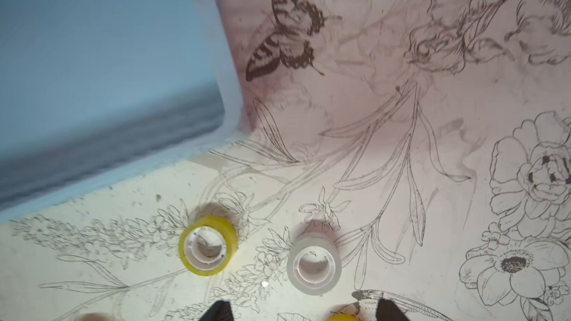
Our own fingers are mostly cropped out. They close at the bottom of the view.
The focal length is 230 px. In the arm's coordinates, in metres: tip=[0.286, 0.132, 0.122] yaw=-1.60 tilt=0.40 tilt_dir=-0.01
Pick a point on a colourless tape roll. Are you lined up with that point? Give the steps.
Colourless tape roll: at (315, 262)
Where the gripper would land: (306, 239)
Offset right in the image ≈ 0.009 m
Offset up in the image ≈ -0.024 m
Image right, in the arm's axes = (cos(yaw), sin(yaw)) = (cos(-1.60), sin(-1.60)) = (-0.029, -1.000)
Image up, in the arm's axes = (-sin(yaw), cos(yaw)) = (1.000, -0.029)
Move = offset right · image right + offset up · image up = 0.009 · (-0.029, -1.000) + (-0.024) · (1.000, -0.029) = (-0.024, -0.008) m
New position = tip + move = (0.286, 0.132) + (-0.024, -0.008) = (0.262, 0.124) m
Distance to move = √((-0.024)² + (-0.008)²) = 0.025 m
Lined up (within 0.02 m)? 0.025 ≥ 0.02, so no
